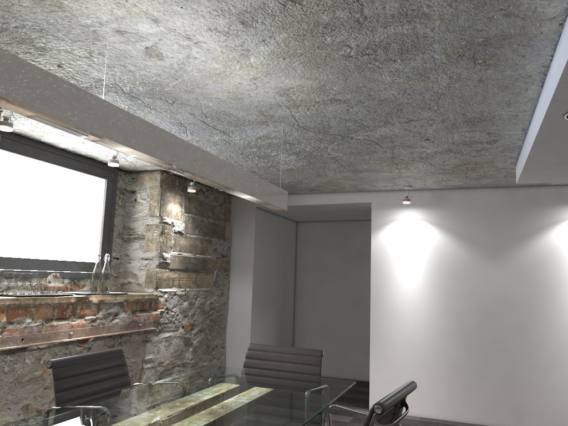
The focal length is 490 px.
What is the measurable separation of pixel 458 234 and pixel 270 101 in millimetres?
2827

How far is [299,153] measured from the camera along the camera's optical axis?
143 inches

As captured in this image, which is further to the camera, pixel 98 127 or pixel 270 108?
pixel 270 108

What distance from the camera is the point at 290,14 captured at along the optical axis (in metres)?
1.72

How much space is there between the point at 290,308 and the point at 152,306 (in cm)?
266

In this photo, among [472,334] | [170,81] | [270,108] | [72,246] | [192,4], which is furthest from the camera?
[472,334]

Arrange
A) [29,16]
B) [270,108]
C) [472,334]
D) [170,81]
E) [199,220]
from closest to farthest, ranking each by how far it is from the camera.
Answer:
1. [29,16]
2. [170,81]
3. [270,108]
4. [472,334]
5. [199,220]

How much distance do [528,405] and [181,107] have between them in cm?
384

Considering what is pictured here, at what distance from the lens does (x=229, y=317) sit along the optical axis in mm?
5409

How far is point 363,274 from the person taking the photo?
6316mm

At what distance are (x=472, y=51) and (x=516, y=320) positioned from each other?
3.21m

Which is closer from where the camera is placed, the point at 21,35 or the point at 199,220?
the point at 21,35

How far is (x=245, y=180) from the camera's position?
7.71 ft

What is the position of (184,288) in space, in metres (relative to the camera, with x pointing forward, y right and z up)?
(4.62, -0.93, -0.71)

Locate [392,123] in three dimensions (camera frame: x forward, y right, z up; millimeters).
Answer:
(2875, 634, 520)

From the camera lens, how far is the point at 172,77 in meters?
2.31

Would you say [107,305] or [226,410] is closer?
[226,410]

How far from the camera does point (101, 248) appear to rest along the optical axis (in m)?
4.11

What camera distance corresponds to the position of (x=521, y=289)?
442 cm

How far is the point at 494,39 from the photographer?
72.8 inches

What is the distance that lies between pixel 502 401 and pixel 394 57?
360 cm

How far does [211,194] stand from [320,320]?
2413mm

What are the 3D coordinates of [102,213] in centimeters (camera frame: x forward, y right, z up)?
(416, -153, 0)
